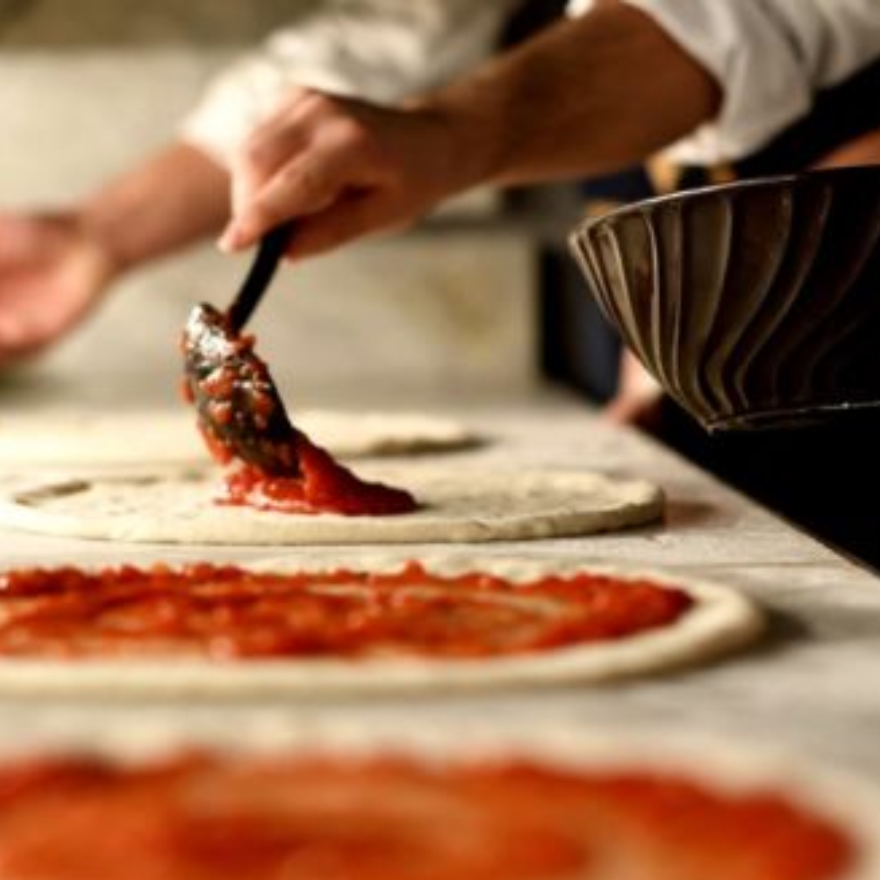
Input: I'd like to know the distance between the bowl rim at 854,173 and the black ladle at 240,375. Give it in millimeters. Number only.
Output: 317
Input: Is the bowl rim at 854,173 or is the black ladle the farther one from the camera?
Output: black ladle
